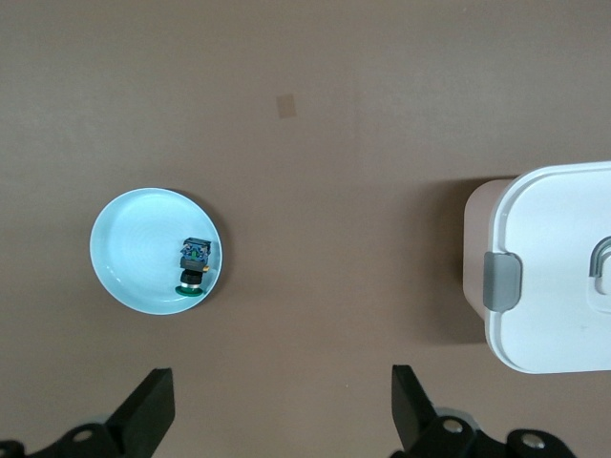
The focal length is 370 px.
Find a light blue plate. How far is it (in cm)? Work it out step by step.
Position in the image: (140, 231)
Edge pixels: (90, 251), (221, 251)
Size in pixels = 221 - 90 = 131 px
True size ≈ 18.4 cm
Distance = focal length · true size / size in pixels = 370 · 18.4 / 131 = 52.0 cm
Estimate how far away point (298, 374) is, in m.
0.582
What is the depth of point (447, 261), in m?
0.547
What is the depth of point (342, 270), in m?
0.548
